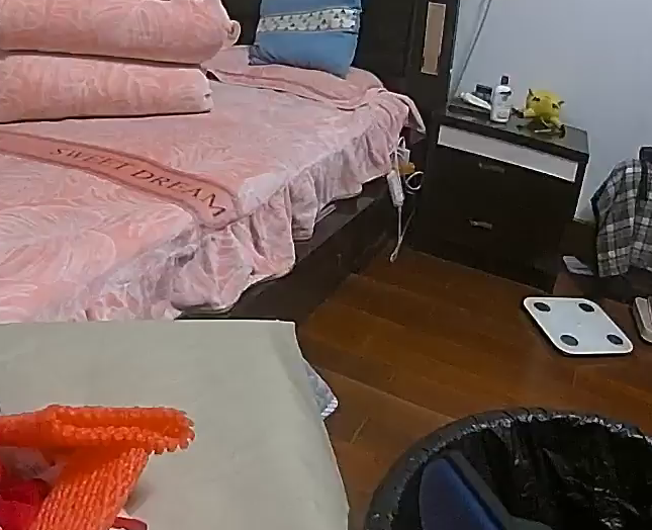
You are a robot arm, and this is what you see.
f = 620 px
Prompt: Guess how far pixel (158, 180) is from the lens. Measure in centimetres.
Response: About 110.9 centimetres from the camera.

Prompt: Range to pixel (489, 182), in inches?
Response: The depth is 74.4 inches.

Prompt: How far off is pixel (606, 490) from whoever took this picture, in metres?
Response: Approximately 0.497 metres.

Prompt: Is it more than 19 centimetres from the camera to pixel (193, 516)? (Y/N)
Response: Y

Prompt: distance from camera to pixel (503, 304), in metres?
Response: Estimated at 1.821 metres.

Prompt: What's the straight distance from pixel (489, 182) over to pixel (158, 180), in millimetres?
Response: The distance is about 1138 millimetres.

